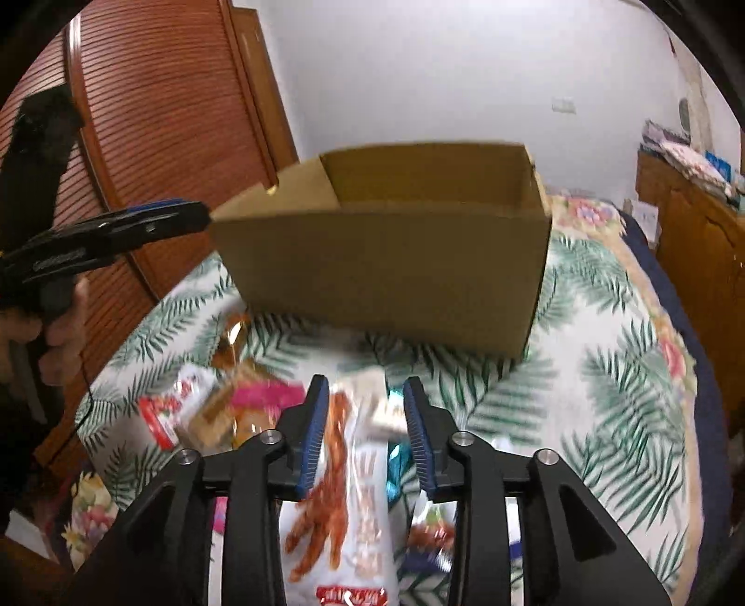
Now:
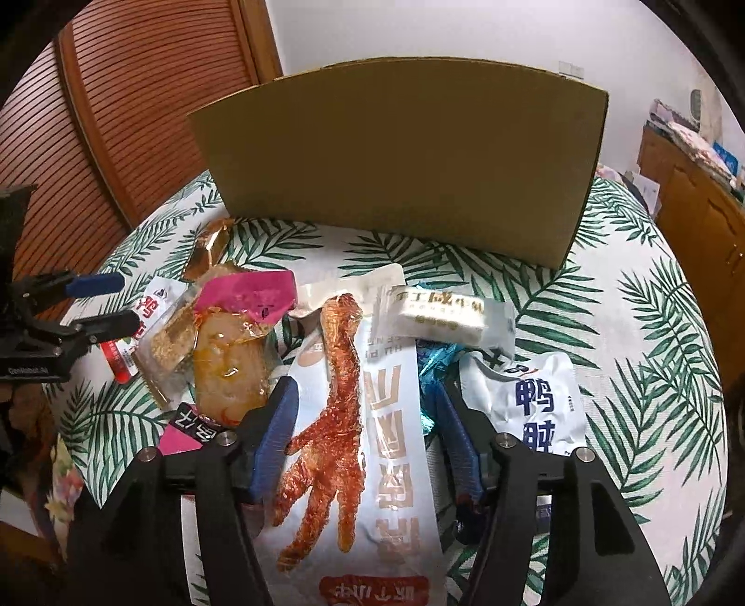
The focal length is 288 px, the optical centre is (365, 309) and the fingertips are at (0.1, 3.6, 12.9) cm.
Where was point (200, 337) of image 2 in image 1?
[236, 428]
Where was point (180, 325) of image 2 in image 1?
[215, 411]
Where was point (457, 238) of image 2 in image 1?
[434, 336]
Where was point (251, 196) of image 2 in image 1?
[264, 295]
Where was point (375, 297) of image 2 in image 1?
[362, 396]
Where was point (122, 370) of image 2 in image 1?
[164, 438]
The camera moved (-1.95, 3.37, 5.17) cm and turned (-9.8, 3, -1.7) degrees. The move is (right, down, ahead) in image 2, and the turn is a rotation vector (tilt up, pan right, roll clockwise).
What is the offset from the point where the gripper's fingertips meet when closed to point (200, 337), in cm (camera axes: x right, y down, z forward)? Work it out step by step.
Match in image 1: (236, 428)
Lens distortion: too large to triangulate
Estimated depth ≈ 11.7 cm
Right of the camera ≈ -7.6 cm
Down from the camera ≈ 1.3 cm
From the fingertips = (right, down, depth) − fingertips = (-7.6, 1.3, 11.7) − (0.1, 3.6, 12.9) = (-7.7, -2.3, -1.2) cm
Between the fingers? no
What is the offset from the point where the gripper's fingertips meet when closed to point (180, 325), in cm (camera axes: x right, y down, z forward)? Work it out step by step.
Match in image 1: (215, 411)
Lens distortion: too large to triangulate
Estimated depth ≈ 15.1 cm
Right of the camera ≈ -11.4 cm
Down from the camera ≈ 1.0 cm
From the fingertips = (right, down, depth) − fingertips = (-11.4, 1.0, 15.1) − (0.1, 3.6, 12.9) = (-11.5, -2.6, 2.2) cm
Between the fingers? no
